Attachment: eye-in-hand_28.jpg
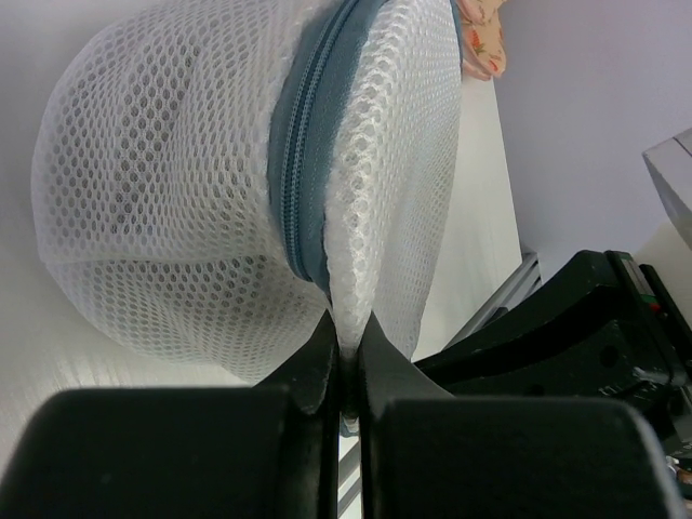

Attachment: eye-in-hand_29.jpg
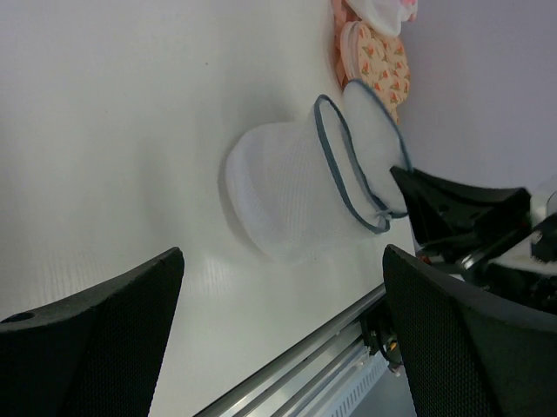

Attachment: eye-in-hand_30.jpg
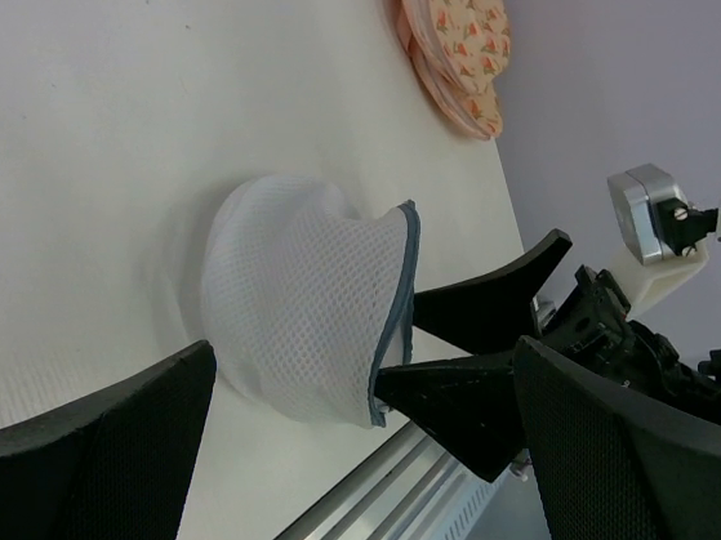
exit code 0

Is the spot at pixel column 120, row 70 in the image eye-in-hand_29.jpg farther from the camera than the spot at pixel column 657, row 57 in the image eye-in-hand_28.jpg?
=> no
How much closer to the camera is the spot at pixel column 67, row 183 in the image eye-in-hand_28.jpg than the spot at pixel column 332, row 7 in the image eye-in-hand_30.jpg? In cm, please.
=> 36.2 cm
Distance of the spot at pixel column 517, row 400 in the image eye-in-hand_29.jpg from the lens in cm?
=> approximately 6.6 cm
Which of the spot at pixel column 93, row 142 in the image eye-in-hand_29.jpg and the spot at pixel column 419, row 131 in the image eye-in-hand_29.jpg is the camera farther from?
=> the spot at pixel column 419, row 131 in the image eye-in-hand_29.jpg
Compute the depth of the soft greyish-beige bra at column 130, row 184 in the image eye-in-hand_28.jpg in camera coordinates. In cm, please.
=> approximately 13.1 cm
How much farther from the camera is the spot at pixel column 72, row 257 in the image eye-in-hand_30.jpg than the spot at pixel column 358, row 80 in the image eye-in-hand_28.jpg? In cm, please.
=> 15.0 cm
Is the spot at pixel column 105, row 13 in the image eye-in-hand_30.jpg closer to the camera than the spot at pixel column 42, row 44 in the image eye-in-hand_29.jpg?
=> no
